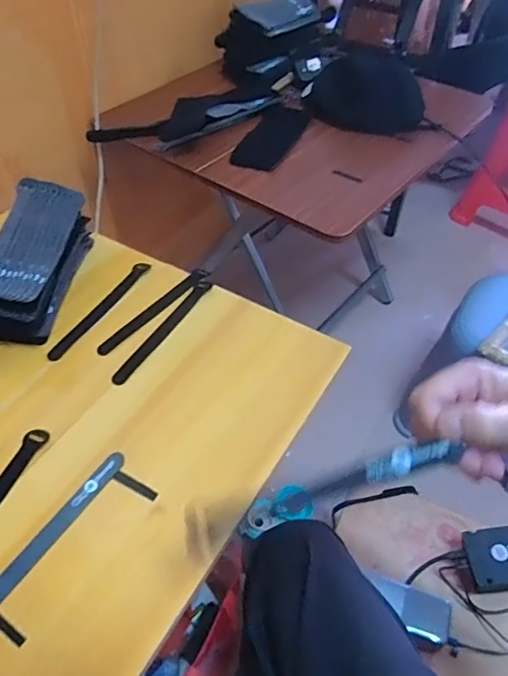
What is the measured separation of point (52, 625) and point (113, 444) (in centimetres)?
17.2

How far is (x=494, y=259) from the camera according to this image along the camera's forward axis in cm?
152.9

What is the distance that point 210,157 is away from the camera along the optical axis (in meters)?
0.87

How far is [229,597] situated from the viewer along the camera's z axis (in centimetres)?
70.8

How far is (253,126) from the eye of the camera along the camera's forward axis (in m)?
0.92

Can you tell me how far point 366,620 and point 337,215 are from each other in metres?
0.53

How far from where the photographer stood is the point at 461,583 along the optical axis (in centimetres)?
69.4

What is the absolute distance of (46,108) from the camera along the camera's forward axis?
2.841 feet

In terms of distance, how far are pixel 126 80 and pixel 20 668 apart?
926mm

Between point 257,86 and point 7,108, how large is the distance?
1.536ft

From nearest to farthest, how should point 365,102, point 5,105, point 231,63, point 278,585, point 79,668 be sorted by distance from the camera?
1. point 79,668
2. point 278,585
3. point 5,105
4. point 365,102
5. point 231,63

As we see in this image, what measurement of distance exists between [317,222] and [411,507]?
0.46 m

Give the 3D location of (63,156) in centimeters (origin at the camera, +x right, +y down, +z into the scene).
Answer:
(-34.7, -33.0, 93.0)

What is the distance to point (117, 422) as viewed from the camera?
1.840 ft

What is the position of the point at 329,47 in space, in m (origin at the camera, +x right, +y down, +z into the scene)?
(0.165, -0.635, 1.115)

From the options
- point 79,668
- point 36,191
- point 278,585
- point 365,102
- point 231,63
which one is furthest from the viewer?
point 231,63

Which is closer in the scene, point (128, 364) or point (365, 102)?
point (128, 364)

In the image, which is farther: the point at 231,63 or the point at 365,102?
the point at 231,63

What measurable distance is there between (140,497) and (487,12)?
204.2 centimetres

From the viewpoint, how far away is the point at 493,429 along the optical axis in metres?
0.33

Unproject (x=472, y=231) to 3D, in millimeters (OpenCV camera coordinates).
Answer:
(665, -325, 1555)

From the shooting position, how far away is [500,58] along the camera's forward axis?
1434 mm

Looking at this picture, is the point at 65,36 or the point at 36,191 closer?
the point at 36,191
